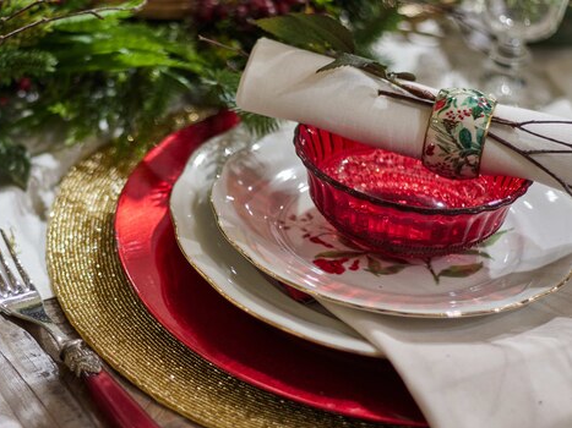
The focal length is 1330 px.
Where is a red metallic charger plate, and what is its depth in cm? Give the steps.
Position in the image: (229, 321)
Endpoints: (121, 193), (423, 426)
Apparent size = sqrt((423 - 121)^2 + (426 - 193)^2) = 381 px
Real size: about 22.0 cm
Distance = focal length * real size / apparent size = 1330 * 22.0 / 381 = 76.8 cm
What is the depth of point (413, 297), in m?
0.753
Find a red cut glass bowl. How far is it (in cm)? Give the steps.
Position in the image: (399, 198)
Endpoints: (299, 157), (500, 223)
Apparent size = sqrt((500 - 299)^2 + (223 - 157)^2) = 212 px
Real size: about 12.7 cm
Distance = focal length * real size / apparent size = 1330 * 12.7 / 212 = 79.7 cm
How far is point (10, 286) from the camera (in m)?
0.811
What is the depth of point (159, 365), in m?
0.750
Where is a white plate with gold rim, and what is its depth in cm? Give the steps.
Position in the image: (372, 279)
Endpoints: (216, 213), (566, 279)
Apparent size = sqrt((566 - 216)^2 + (279 - 213)^2) = 356 px
Real size: about 21.2 cm
Distance = focal length * real size / apparent size = 1330 * 21.2 / 356 = 79.2 cm
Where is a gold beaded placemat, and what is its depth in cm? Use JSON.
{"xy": [183, 367], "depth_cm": 75.0}
